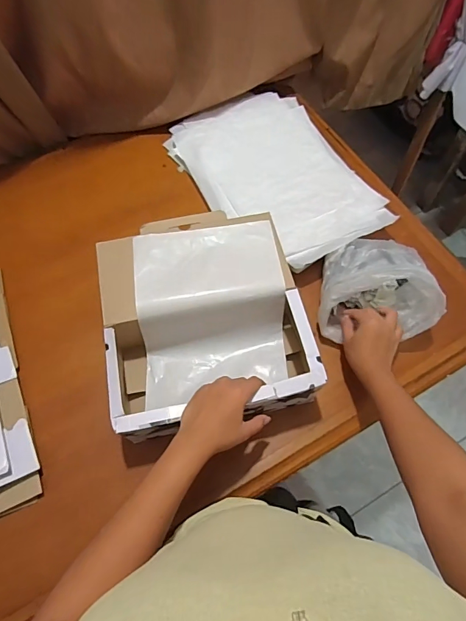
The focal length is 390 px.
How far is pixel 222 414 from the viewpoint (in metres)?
0.47

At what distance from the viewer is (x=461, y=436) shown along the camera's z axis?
135.9cm

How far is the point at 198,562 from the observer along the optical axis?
253 mm

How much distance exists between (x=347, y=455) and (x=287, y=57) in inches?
49.28

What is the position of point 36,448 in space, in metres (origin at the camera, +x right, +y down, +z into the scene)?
(-0.282, 0.198, 0.564)

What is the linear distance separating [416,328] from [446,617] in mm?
475

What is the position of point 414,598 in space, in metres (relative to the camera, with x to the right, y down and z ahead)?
(0.091, 0.145, 0.197)

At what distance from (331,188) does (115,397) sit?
1.802 feet

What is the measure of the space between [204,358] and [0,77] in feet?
1.92

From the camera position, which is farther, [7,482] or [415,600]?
[7,482]

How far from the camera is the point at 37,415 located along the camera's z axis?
587 millimetres

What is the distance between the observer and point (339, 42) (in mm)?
903

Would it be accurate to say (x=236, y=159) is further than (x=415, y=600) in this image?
Yes

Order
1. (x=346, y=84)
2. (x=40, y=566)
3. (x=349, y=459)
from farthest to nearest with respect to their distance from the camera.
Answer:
(x=349, y=459) > (x=346, y=84) > (x=40, y=566)

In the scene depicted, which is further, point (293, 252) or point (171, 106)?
point (171, 106)

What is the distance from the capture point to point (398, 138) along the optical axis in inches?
70.58

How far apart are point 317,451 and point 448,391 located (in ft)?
3.42

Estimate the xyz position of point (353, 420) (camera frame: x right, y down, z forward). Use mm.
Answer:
(180, 165, 590)

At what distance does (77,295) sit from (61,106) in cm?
40.7

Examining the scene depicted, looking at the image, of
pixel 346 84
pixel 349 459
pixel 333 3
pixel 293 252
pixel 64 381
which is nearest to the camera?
pixel 64 381

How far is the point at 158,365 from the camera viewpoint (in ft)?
2.01

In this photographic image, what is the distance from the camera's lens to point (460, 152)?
1476 mm

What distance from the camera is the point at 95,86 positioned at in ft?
2.47
